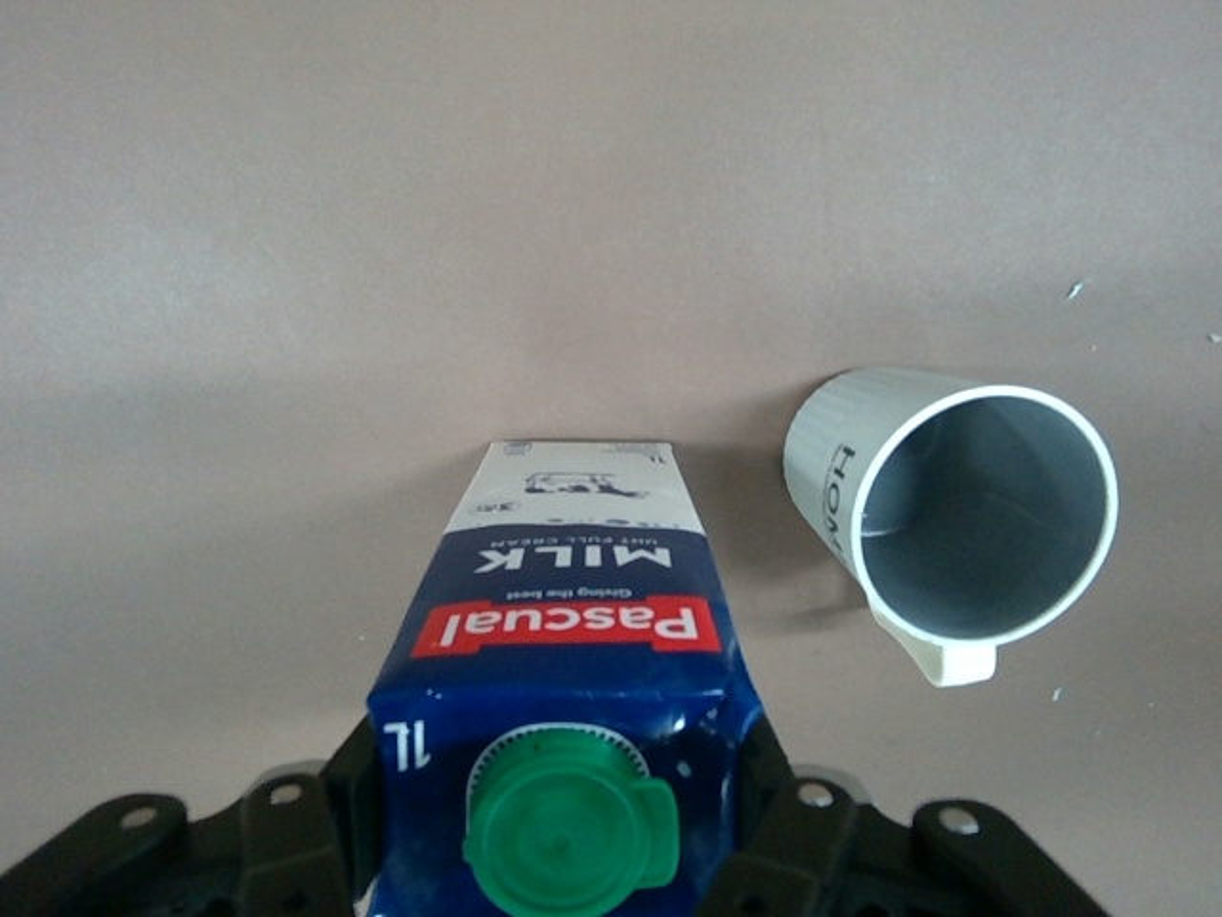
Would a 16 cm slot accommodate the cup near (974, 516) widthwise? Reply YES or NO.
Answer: YES
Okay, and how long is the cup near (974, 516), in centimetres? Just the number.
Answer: 11.1
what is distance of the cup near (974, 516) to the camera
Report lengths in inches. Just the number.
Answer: 11.4
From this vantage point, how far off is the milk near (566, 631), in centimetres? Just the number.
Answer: 13.8
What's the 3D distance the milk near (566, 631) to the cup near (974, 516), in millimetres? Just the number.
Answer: 212
